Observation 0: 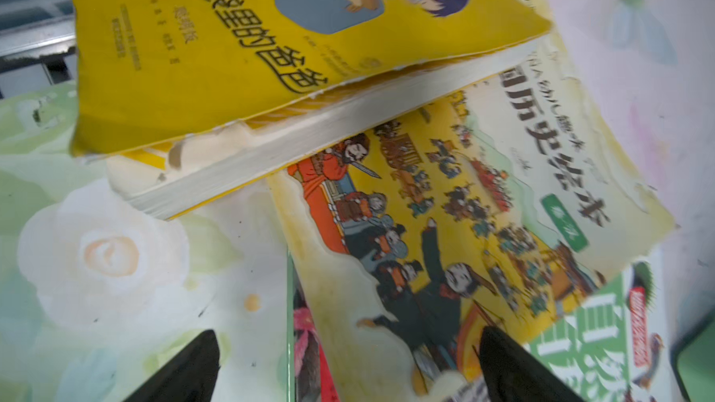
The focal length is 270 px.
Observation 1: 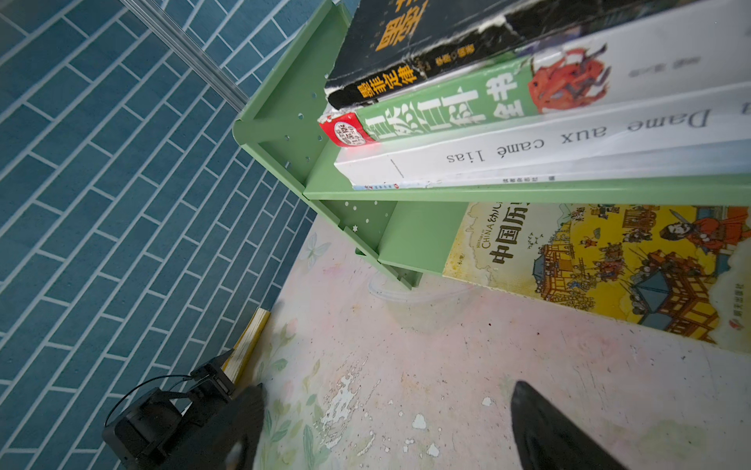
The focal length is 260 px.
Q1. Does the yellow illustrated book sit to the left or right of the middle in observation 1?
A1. right

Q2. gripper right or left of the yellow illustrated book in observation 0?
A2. right

